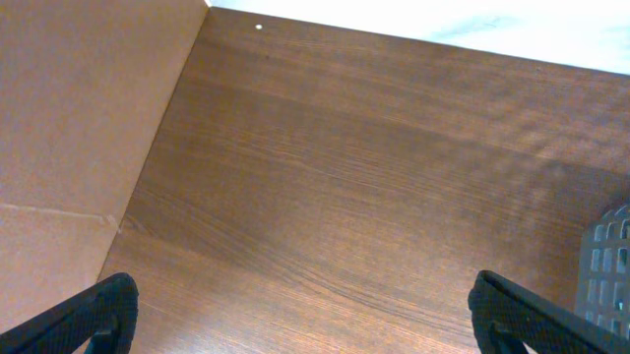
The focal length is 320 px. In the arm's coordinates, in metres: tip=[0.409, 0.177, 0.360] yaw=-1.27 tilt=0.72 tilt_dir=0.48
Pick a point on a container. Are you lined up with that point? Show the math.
Container: at (610, 265)
Going straight down, the gripper lands at: (354, 266)
Offset right in the picture ≈ 0.277 m
Offset up in the picture ≈ 0.006 m
Picture right, in the arm's axes = (cos(yaw), sin(yaw)) = (cos(-1.27), sin(-1.27)) = (0.296, -0.955)
Picture up, in the arm's axes = (-sin(yaw), cos(yaw)) = (0.955, 0.296)
Move = offset right × picture right + offset up × picture up = 0.277 × (0.296, -0.955) + 0.006 × (0.955, 0.296) = (0.088, -0.263) m
Target = tip + move = (0.409, 0.177) + (0.088, -0.263) = (0.497, -0.086) m
Distance to move = √(0.088² + (-0.263)²) = 0.277 m
Lined up (within 0.02 m)? 0.277 ≥ 0.02, so no
